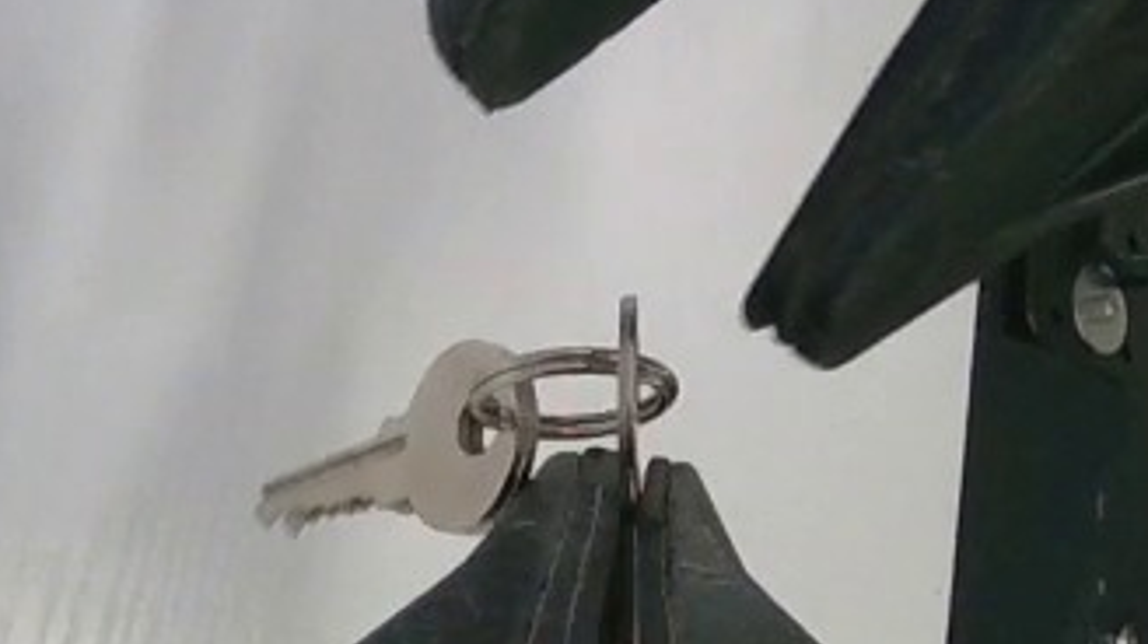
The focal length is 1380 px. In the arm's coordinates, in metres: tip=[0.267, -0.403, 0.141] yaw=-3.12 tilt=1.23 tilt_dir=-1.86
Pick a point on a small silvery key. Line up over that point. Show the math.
Small silvery key: at (446, 456)
Where the gripper would land: (193, 535)
Gap right in the picture ≈ -0.020 m (as if seen from straight overhead; perspective puts the point's pixel right of the landing spot)
Gap up in the picture ≈ 0.001 m
Picture right, in the arm's axes = (cos(yaw), sin(yaw)) = (cos(-3.12), sin(-3.12)) = (-1.000, -0.022)
Picture up, in the arm's axes = (-sin(yaw), cos(yaw)) = (0.022, -1.000)
Move = gap right · picture right + gap up · picture up = -0.020 · (-1.000, -0.022) + 0.001 · (0.022, -1.000) = (0.020, -0.001) m
New position = tip + move = (0.267, -0.403) + (0.020, -0.001) = (0.287, -0.404) m
Distance to move = √(0.020² + (-0.001)²) = 0.02002 m
Lined up already (within 0.02 m)? 0.02002 ≥ 0.02, so no
